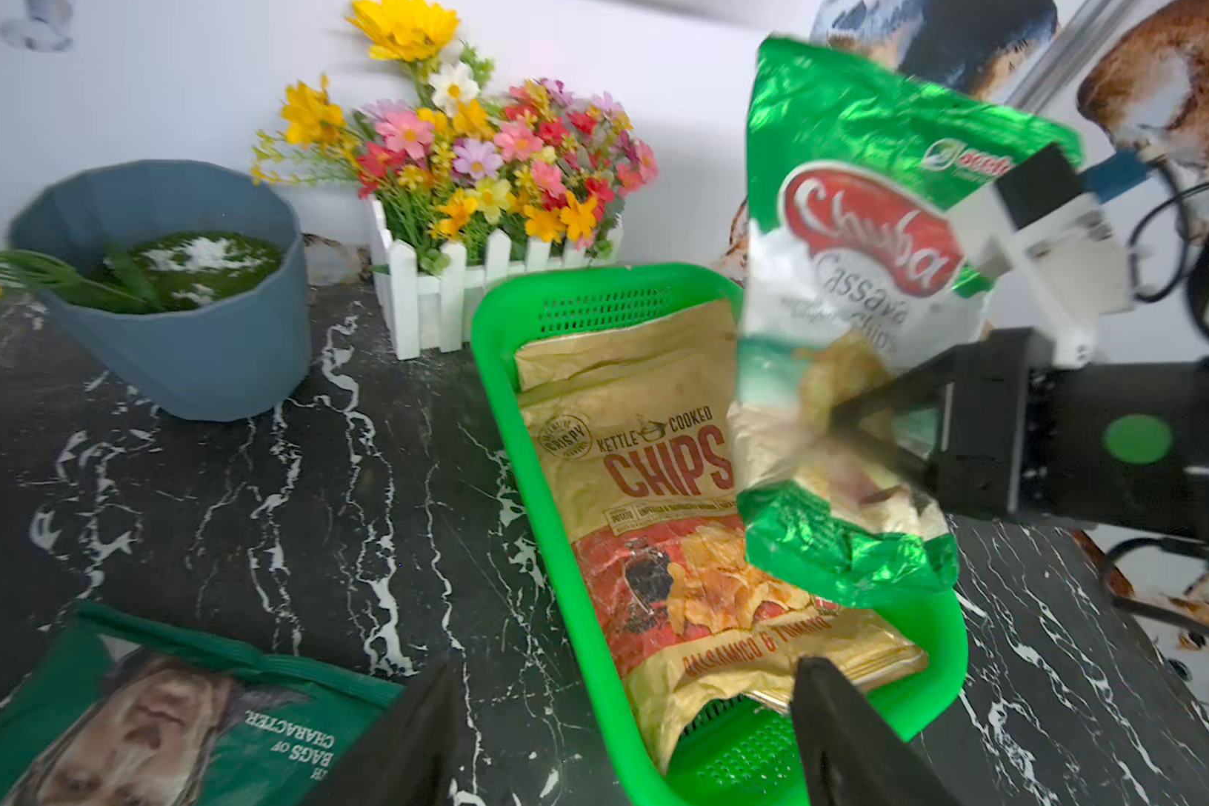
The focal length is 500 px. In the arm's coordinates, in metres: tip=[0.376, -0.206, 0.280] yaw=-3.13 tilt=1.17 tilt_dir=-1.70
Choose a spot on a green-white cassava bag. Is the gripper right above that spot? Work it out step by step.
Green-white cassava bag: pixel (861, 224)
Spot straight below the gripper: (495, 784)
Error right in the image ≈ 0.116 m
Error up in the image ≈ 0.194 m
Image right, in the arm's axes = (cos(yaw), sin(yaw)) = (cos(-3.13), sin(-3.13)) = (-1.000, -0.012)
Image up, in the arm's axes = (-sin(yaw), cos(yaw)) = (0.012, -1.000)
Move = error right * image right + error up * image up = 0.116 * (-1.000, -0.012) + 0.194 * (0.012, -1.000) = (-0.114, -0.195) m
Goal = tip + move = (0.376, -0.206) + (-0.114, -0.195) = (0.262, -0.401) m
Length of the move = sqrt((-0.114)^2 + (-0.195)^2) = 0.226 m
Lined up (within 0.02 m)? 0.226 >= 0.02, so no
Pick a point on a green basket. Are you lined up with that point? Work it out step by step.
Green basket: pixel (498, 401)
Spot straight below the gripper: (495, 784)
Error right in the image ≈ -0.039 m
Error up in the image ≈ 0.192 m
Image right, in the arm's axes = (cos(yaw), sin(yaw)) = (cos(-3.13), sin(-3.13)) = (-1.000, -0.012)
Image up, in the arm's axes = (-sin(yaw), cos(yaw)) = (0.012, -1.000)
Move = error right * image right + error up * image up = -0.039 * (-1.000, -0.012) + 0.192 * (0.012, -1.000) = (0.041, -0.192) m
Goal = tip + move = (0.376, -0.206) + (0.041, -0.192) = (0.417, -0.398) m
Length of the move = sqrt(0.041^2 + (-0.192)^2) = 0.196 m
Lined up (within 0.02 m)? 0.196 >= 0.02, so no
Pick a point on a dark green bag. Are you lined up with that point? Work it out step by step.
Dark green bag: pixel (153, 732)
Spot straight below the gripper: (495, 784)
Error right in the image ≈ -0.174 m
Error up in the image ≈ 0.017 m
Image right, in the arm's axes = (cos(yaw), sin(yaw)) = (cos(-3.13), sin(-3.13)) = (-1.000, -0.012)
Image up, in the arm's axes = (-sin(yaw), cos(yaw)) = (0.012, -1.000)
Move = error right * image right + error up * image up = -0.174 * (-1.000, -0.012) + 0.017 * (0.012, -1.000) = (0.174, -0.015) m
Goal = tip + move = (0.376, -0.206) + (0.174, -0.015) = (0.550, -0.221) m
Length of the move = sqrt(0.174^2 + (-0.015)^2) = 0.175 m
Lined up (within 0.02 m)? 0.175 >= 0.02, so no
